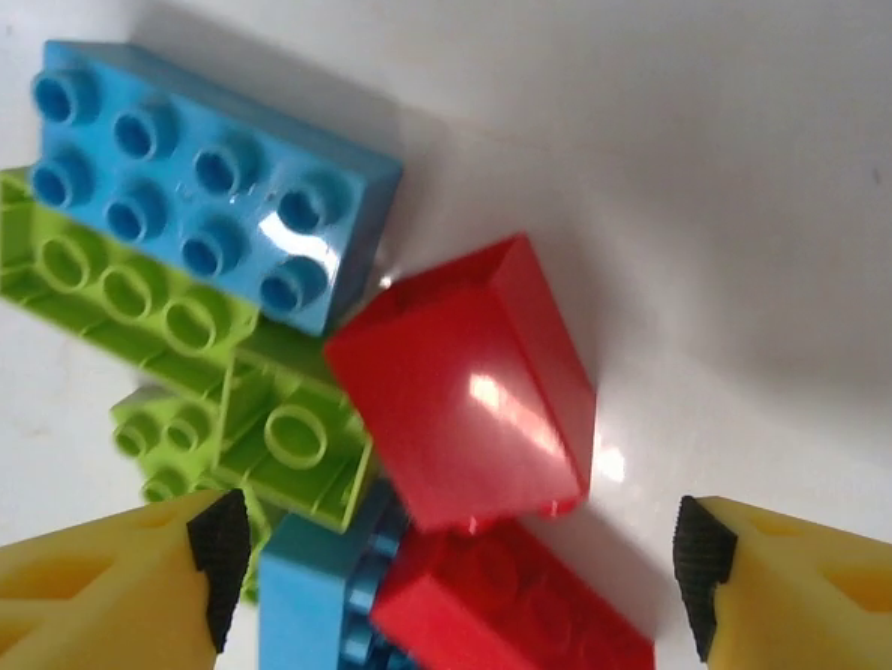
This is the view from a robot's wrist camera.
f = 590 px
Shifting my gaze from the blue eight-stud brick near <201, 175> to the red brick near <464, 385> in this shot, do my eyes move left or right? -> Right
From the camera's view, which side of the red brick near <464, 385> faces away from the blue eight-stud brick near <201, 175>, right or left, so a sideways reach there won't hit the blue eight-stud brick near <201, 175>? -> Right
